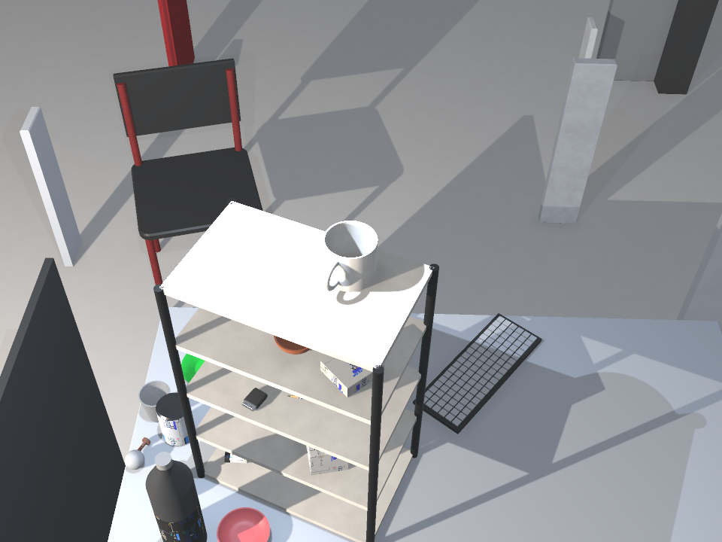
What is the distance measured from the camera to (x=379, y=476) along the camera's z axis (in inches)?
67.75

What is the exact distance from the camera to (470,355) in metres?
2.118

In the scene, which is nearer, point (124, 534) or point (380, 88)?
point (124, 534)

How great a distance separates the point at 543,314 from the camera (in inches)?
133.37

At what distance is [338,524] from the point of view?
5.934ft

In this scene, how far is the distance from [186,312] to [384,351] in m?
0.975

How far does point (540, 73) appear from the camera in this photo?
4536mm

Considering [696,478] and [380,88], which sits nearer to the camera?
[696,478]

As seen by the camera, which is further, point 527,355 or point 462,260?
point 462,260

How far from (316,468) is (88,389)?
0.986 m

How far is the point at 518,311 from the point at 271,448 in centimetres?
183.1

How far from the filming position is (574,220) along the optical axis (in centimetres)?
373.2

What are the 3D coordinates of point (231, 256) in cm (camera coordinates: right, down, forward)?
(-22.6, -2.6, 151.3)

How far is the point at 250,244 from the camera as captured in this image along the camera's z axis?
1534mm

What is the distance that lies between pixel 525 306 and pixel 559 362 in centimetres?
130.1

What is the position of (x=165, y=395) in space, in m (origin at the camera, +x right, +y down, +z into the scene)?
(-0.430, 0.274, 1.908)

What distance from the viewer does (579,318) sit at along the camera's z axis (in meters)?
2.223
